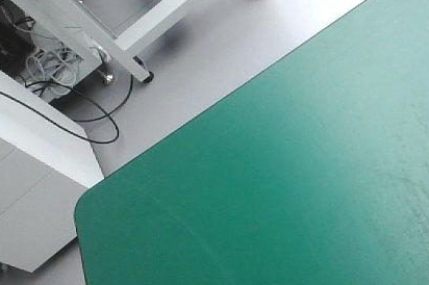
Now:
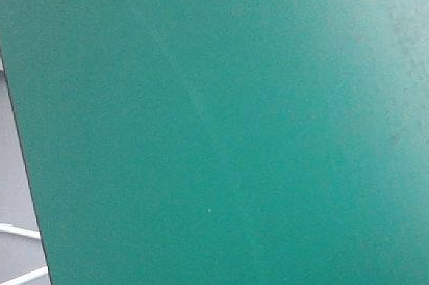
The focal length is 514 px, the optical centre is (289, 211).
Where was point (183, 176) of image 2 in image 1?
out of view
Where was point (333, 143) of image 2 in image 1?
out of view
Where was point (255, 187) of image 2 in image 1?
out of view
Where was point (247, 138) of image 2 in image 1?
out of view
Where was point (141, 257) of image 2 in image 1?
out of view
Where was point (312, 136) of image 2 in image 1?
out of view
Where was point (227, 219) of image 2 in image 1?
out of view
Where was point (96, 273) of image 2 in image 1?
out of view
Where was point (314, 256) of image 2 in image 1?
out of view
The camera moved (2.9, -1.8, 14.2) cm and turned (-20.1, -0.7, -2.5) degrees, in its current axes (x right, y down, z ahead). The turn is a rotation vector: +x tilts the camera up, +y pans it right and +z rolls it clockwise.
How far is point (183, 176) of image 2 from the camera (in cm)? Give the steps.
Same point in image 1: out of view, so can't triangulate
Depth ≈ 40.9 cm
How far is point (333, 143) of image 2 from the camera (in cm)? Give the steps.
Same point in image 1: out of view, so can't triangulate
Depth ≈ 35.7 cm
